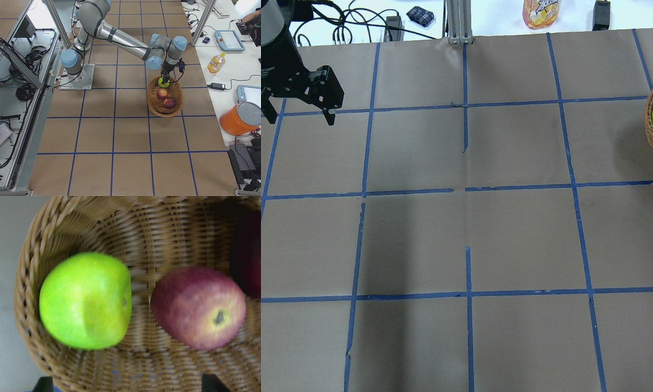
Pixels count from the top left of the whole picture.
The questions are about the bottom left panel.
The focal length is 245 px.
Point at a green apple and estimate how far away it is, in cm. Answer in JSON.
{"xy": [85, 301], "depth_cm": 18.8}
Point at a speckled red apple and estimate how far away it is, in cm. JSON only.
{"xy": [199, 308], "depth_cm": 20.5}
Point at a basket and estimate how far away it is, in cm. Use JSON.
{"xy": [96, 197], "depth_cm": 19.4}
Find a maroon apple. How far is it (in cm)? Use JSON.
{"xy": [257, 256], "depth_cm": 20.8}
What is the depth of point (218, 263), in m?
0.263
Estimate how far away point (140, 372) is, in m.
0.265
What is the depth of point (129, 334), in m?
0.272
